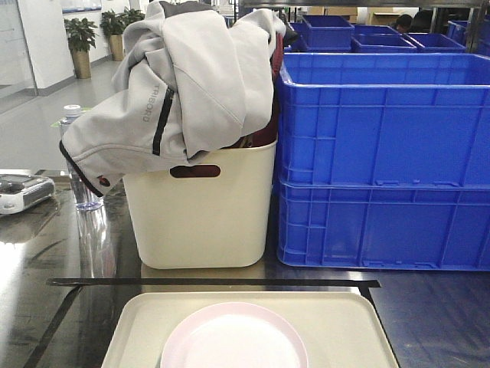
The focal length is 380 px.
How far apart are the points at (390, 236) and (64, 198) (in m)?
0.742
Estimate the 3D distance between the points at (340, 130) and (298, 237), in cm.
19.9
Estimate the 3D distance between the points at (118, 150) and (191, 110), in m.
0.107
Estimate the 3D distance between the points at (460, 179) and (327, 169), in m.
0.210
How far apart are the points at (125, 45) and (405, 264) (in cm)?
58.8
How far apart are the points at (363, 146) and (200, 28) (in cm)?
29.2
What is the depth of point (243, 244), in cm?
64.0
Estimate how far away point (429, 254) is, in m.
0.659
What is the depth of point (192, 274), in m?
0.668
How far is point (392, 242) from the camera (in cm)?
65.3
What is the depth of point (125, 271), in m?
0.673
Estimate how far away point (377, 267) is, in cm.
66.7
